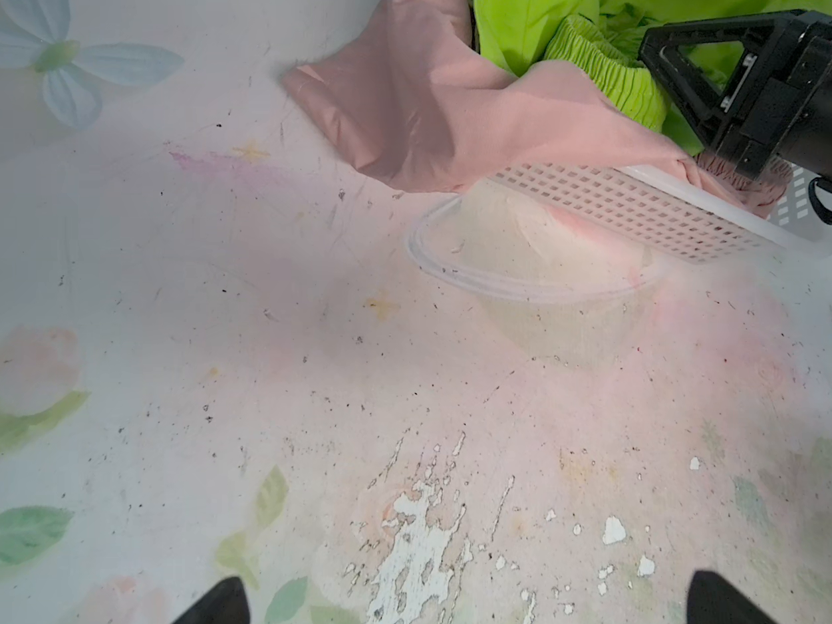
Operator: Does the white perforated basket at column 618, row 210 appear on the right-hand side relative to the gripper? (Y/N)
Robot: Y.
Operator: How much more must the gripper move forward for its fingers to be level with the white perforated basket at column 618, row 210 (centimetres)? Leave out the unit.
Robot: 31.4
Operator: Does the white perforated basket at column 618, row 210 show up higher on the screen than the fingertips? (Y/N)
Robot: Y.
